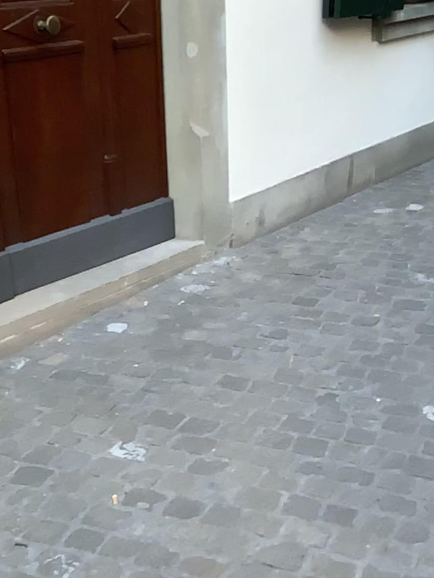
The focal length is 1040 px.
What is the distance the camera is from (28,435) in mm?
2798

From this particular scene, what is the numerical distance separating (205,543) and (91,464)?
18.2 inches

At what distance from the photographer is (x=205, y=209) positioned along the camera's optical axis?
4.29 metres

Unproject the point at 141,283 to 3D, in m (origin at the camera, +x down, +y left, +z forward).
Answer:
(-0.02, 0.29, 3.97)

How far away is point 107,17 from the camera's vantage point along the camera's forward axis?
388cm

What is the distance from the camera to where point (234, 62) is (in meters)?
4.28

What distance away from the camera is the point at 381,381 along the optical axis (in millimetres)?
3176

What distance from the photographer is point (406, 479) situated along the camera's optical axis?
2.62 meters

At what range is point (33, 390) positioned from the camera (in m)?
3.07

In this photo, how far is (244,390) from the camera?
3091 millimetres

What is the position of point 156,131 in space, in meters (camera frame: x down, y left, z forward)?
(-0.63, 0.25, 4.23)

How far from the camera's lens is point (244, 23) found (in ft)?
14.2

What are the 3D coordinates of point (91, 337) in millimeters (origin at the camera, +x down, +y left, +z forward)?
(162, 419, 3489)
